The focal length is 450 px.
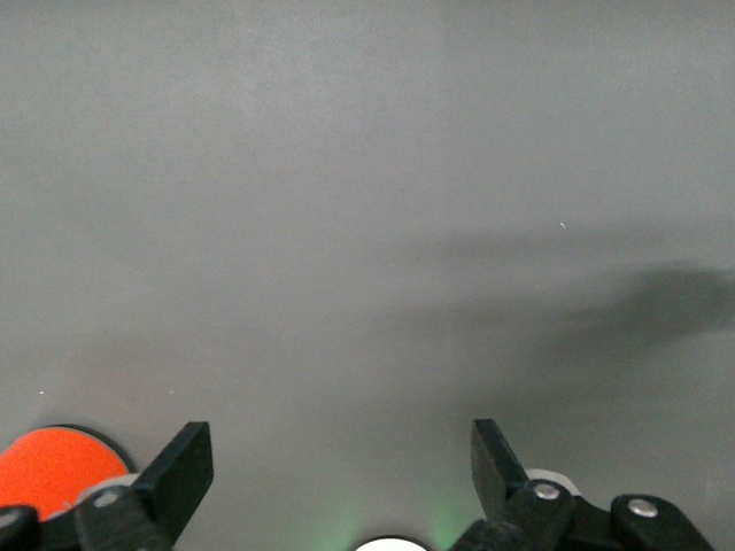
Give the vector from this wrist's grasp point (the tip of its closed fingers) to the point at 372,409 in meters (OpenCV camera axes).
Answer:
(0.012, 0.111, 0.436)

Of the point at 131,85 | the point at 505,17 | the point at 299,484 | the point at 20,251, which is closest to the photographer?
the point at 505,17

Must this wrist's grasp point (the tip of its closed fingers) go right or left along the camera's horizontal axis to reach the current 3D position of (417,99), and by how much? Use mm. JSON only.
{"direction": "right", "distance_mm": 61}

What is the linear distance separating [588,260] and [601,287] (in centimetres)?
4.0

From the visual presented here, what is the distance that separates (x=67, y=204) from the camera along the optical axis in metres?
0.53

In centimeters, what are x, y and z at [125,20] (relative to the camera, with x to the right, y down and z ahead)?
(-26.0, -27.6, 46.8)

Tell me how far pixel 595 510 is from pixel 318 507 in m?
0.63

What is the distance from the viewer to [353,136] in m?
0.49

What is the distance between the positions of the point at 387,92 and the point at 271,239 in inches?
8.41

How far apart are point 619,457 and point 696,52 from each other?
1.646 ft

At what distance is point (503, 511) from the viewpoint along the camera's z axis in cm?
10.6

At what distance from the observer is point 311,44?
1.536 ft

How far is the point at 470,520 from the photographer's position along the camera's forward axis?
2.124 ft

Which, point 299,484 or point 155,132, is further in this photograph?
point 299,484

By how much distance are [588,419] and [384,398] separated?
27.4 cm

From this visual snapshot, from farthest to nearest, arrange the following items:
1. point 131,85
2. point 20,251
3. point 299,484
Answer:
point 299,484
point 20,251
point 131,85

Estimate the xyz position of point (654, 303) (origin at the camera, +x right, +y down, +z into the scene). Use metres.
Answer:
(0.346, 0.028, 0.541)

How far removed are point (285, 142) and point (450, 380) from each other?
0.36 metres

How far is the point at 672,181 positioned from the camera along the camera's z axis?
1.632 ft

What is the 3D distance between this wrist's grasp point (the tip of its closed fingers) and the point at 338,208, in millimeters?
386

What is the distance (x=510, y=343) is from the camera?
56.3 centimetres

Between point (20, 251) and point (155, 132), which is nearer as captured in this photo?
point (155, 132)

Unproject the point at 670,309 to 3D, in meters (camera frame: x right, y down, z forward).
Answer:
(0.367, 0.036, 0.542)

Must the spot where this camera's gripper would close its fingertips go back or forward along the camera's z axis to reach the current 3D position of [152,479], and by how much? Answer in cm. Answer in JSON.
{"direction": "back", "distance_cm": 4.8}

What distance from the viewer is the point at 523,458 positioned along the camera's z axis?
24.13 inches

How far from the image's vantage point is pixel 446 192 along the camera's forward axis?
51.0 cm
